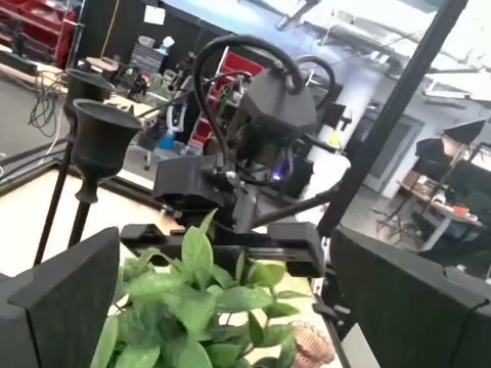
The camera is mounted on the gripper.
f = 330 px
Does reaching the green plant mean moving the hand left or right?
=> Left.
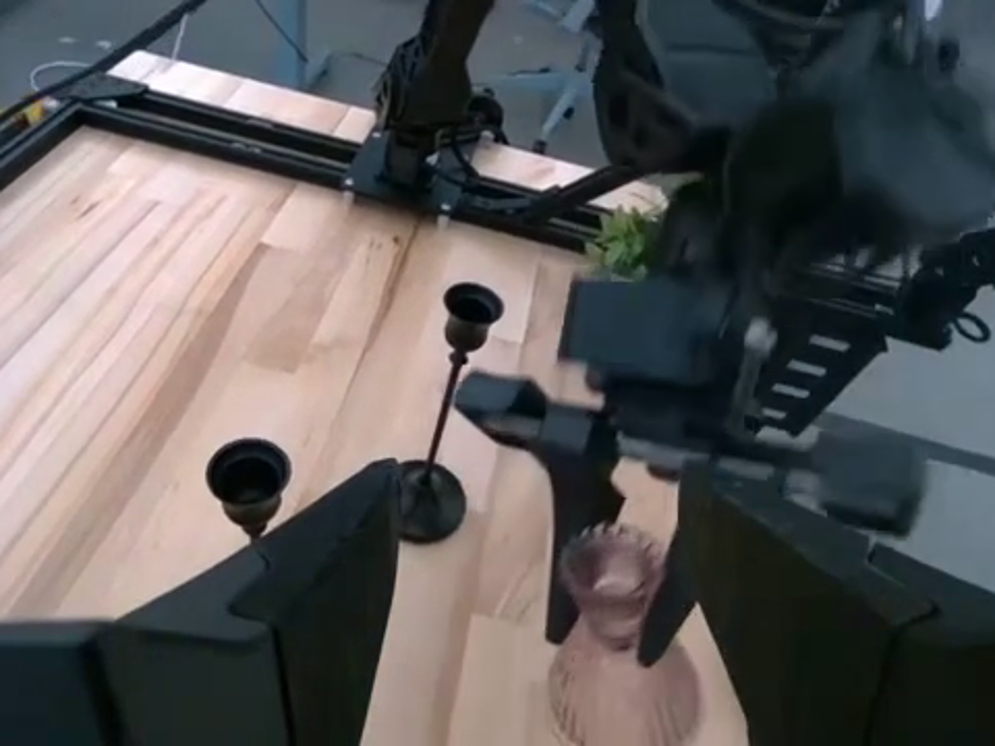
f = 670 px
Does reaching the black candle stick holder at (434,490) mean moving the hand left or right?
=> Left.
